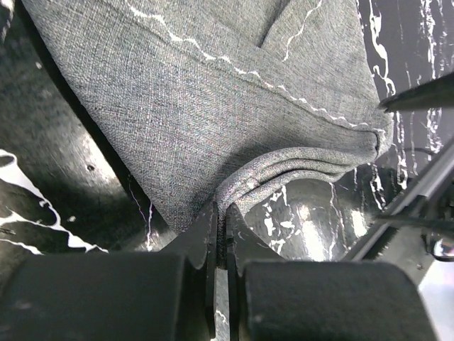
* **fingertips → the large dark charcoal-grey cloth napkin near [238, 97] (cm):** 7.1
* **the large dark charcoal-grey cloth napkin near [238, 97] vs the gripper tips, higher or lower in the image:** higher
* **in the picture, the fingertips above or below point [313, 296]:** above
